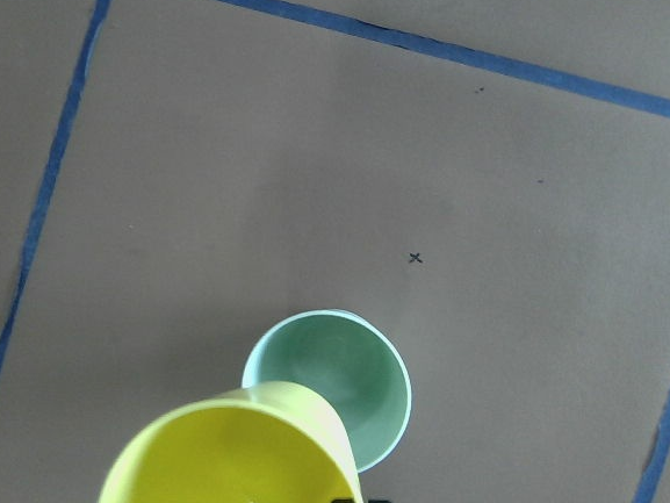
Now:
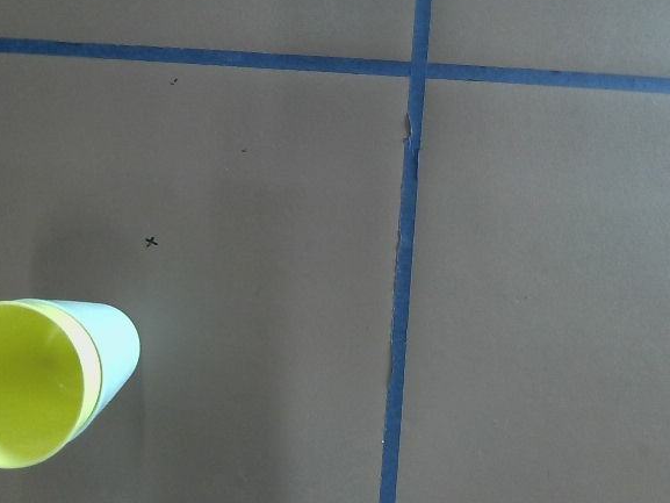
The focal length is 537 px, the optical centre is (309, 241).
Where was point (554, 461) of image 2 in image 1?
out of view
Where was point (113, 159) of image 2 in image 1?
[394, 161]
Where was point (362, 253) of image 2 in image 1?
[649, 323]
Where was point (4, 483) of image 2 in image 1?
hidden
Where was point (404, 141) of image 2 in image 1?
out of view
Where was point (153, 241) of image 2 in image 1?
[418, 257]
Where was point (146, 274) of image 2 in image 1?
[404, 292]
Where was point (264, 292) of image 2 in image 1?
[528, 339]
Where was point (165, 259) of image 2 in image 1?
[428, 280]
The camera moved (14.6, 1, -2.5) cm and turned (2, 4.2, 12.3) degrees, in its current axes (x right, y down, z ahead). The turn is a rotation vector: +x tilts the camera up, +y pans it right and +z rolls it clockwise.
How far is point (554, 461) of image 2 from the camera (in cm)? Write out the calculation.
In image 1: out of view, so can't triangulate
Estimated depth ≈ 34.4 cm
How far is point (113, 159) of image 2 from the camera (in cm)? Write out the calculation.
In image 1: (394, 161)
Lens distortion: small
Without the rotation = (394, 161) rotated by (-2, -4.2, -12.3) degrees = (337, 169)
Shift in x = 337 - 113 = 224 px
Pixels from centre = 337 - 309 = 28 px
Depth = (focal length × move right - pixels from centre × move ahead) / shift = (537 × 14.6 - 28 × (-2.5)) / 224 = (7840.2 - (-70)) / 224 = 7910.2 / 224 = 35.3 cm
